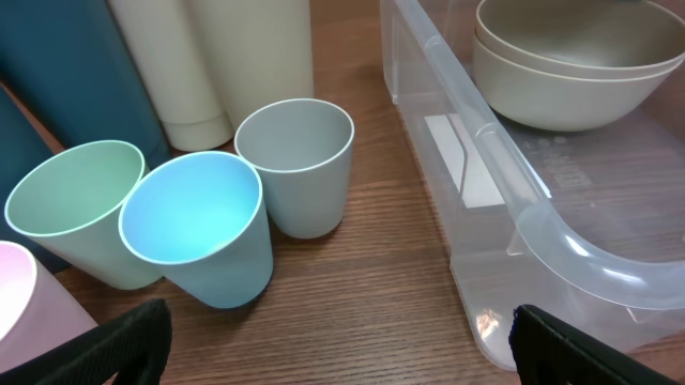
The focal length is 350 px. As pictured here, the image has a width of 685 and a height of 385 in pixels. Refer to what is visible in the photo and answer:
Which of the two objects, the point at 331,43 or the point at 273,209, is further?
the point at 331,43

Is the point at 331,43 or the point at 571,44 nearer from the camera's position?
the point at 571,44

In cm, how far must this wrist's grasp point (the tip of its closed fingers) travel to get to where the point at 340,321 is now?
13.5

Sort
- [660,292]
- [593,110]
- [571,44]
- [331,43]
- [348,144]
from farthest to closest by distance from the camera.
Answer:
[331,43], [571,44], [593,110], [348,144], [660,292]

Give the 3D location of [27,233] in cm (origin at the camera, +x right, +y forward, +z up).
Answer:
(-16.1, 17.5, -2.0)

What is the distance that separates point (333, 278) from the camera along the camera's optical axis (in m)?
0.242

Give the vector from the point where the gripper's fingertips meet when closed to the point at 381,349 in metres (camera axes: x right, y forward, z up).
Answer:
(0.023, 0.113, -0.060)

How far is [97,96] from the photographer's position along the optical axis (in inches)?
9.60

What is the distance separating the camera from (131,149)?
0.723ft

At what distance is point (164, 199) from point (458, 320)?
0.195m

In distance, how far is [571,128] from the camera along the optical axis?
1.004 ft

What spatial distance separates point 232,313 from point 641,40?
0.425 meters

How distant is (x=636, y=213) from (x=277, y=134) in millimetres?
280

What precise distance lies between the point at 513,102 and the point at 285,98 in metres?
0.201

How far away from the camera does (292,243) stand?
264 mm

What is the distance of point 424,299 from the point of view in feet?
0.748

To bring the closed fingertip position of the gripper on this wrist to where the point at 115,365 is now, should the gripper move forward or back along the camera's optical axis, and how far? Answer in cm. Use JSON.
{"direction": "back", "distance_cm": 2.3}

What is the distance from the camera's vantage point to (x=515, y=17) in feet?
1.193

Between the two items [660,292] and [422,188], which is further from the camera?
[422,188]

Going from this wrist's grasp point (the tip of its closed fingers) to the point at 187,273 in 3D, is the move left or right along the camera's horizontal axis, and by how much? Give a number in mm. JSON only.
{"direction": "left", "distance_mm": 75}

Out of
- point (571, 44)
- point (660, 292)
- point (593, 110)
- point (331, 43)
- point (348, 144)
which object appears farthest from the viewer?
point (331, 43)

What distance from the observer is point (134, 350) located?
0.079 meters

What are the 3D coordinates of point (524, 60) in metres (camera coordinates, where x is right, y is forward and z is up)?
(0.144, 0.274, 0.106)

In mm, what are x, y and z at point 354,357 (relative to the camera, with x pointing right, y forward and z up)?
(6, 206, -98)

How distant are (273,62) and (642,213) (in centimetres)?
30.0

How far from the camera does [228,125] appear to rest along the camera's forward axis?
33.2 cm

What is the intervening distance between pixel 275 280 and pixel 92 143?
150mm
